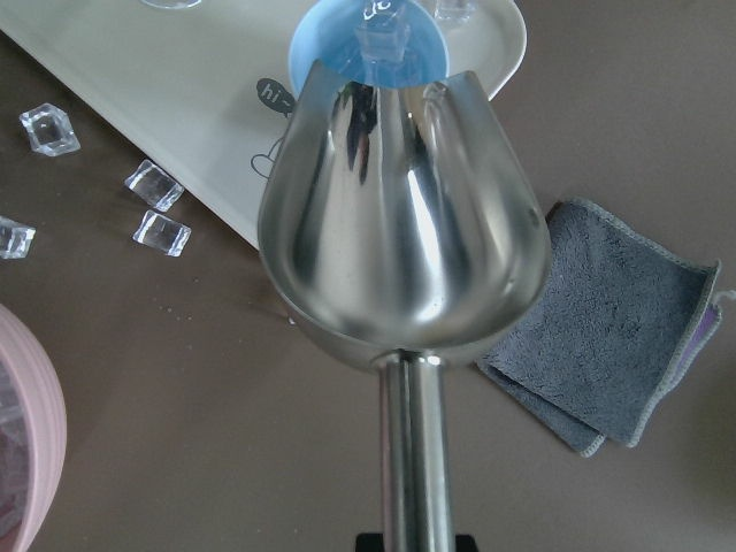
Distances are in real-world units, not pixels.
Query: What's the distance between the point at (267, 24) and the point at (442, 288)?
Result: Roughly 27.1cm.
Query: So how far is the point at (412, 107) from the point at (699, 441)?
Result: Roughly 33.1cm.
Query: the point at (412, 107) or the point at (243, 528) nearer to camera
Result: The point at (412, 107).
Query: Is the distance from the camera to the point at (485, 350) smaller than the distance from the camera to the point at (267, 24)? (Y/N)
Result: Y.
Query: need distance the point at (45, 377) to the point at (485, 350)
Result: Roughly 23.0cm.
Query: Estimate the extra distance from the camera to the point at (45, 377) compared with the point at (442, 288).
Result: Roughly 12.9cm.
